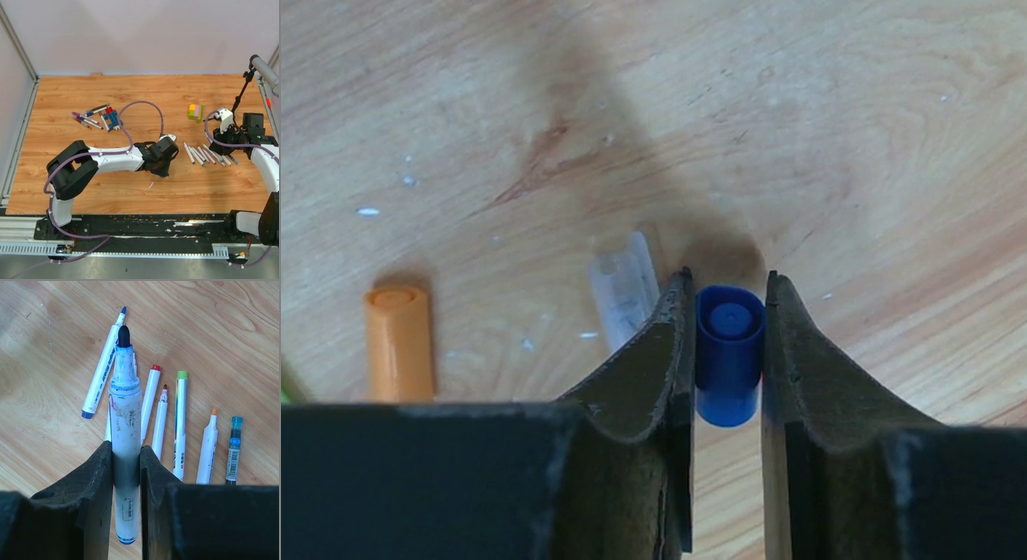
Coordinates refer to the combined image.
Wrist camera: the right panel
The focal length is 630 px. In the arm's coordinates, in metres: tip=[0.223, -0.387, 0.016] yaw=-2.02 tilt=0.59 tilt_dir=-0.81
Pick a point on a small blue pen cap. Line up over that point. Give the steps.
Small blue pen cap: pixel (727, 363)
Where the gripper would land: (730, 278)
Gap right in the picture ≈ -0.007 m
Gap up in the picture ≈ -0.003 m
Picture right, in the arm's axes = (cos(yaw), sin(yaw)) = (cos(-2.02), sin(-2.02)) = (-0.434, -0.901)
Picture up, in the arm's axes = (-sin(yaw), cos(yaw)) = (0.901, -0.434)
Move = gap right × picture right + gap up × picture up = -0.007 × (-0.434, -0.901) + (-0.003) × (0.901, -0.434) = (0.000, 0.008) m
New position = tip + move = (0.223, -0.387) + (0.000, 0.008) = (0.223, -0.379) m
Distance to move = √(0.000² + 0.008²) = 0.008 m
Lined up already (within 0.02 m)? 0.008 < 0.02, so yes
